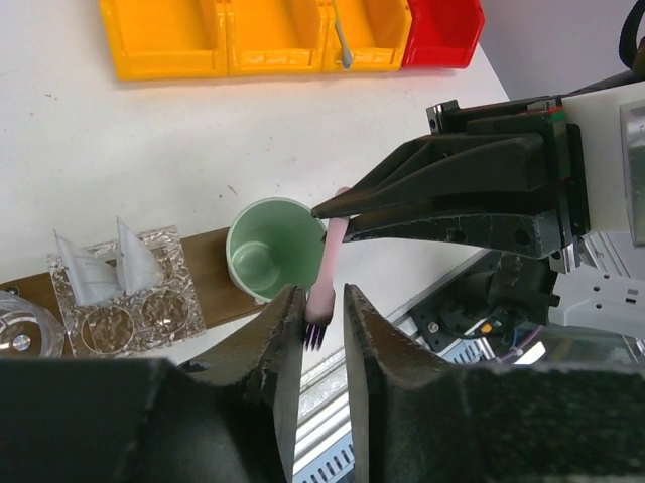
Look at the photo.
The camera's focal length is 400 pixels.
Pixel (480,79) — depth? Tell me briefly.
Close to 63.6cm.
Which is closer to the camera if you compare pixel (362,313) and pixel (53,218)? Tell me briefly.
That's pixel (362,313).
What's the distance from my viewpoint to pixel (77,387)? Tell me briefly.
About 3.2cm from the camera.
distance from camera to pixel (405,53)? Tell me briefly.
54.0cm from the camera.
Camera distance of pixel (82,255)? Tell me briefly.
It's roughly 27.0cm from the lens.
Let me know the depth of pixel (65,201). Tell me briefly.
It's roughly 41.1cm from the lens.
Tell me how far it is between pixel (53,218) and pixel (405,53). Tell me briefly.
Roughly 47.7cm.
